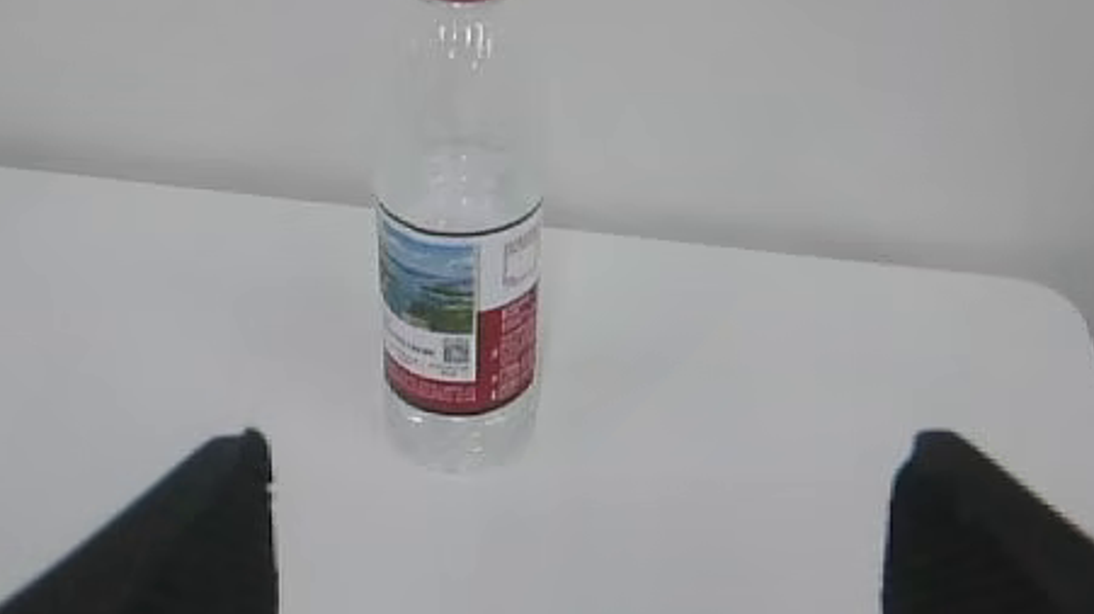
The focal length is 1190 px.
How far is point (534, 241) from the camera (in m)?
0.443
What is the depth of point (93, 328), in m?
0.546
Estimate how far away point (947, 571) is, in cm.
10.4
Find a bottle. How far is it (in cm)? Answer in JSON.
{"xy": [459, 212], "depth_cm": 41.7}
